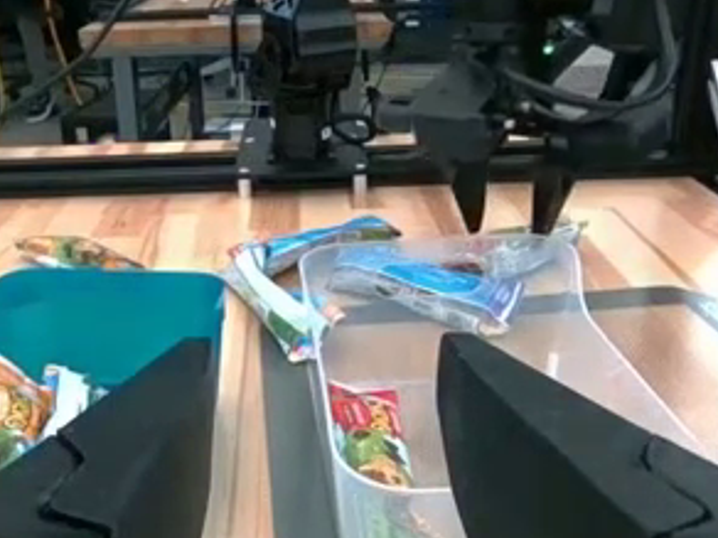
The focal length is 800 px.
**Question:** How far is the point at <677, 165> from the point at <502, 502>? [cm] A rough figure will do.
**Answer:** Approximately 77 centimetres.

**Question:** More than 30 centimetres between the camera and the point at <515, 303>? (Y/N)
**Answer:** Y.

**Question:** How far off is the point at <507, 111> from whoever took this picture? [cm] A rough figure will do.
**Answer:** Approximately 47 centimetres.

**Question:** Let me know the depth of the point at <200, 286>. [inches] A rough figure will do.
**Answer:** Approximately 16 inches.

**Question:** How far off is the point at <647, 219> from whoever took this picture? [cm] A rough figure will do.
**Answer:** Approximately 69 centimetres.

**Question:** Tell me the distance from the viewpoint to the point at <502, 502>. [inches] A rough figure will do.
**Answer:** Approximately 3 inches.

